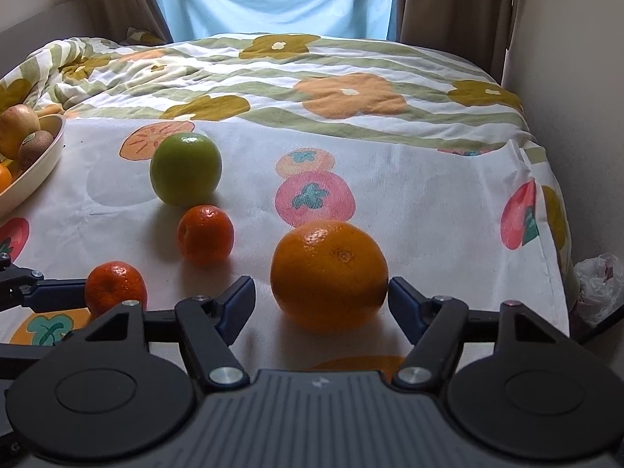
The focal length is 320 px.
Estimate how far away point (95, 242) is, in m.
0.20
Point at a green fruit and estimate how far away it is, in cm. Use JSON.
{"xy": [186, 160], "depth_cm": 20.0}
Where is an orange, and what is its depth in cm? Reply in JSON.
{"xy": [330, 271], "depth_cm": 12.2}
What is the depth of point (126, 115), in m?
0.75
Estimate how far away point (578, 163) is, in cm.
63.4
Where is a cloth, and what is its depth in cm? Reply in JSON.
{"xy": [432, 209], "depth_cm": 22.2}
